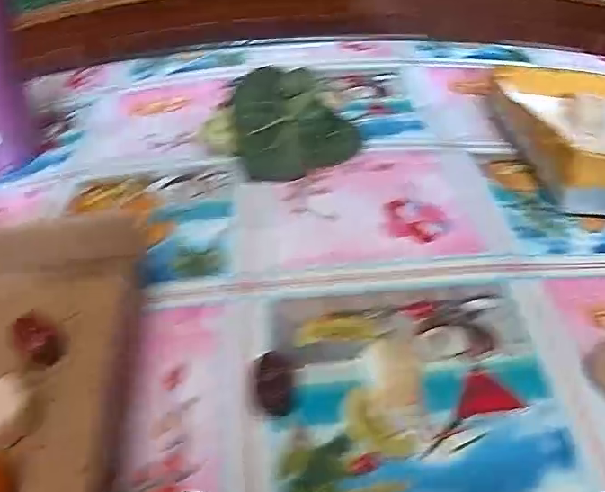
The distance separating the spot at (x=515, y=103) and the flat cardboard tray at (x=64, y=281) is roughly thirty-three centimetres.
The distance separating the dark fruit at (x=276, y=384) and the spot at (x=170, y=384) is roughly five centimetres.
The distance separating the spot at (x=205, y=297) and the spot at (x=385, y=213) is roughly twelve centimetres.
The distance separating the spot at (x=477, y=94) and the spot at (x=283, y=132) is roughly twenty-two centimetres.
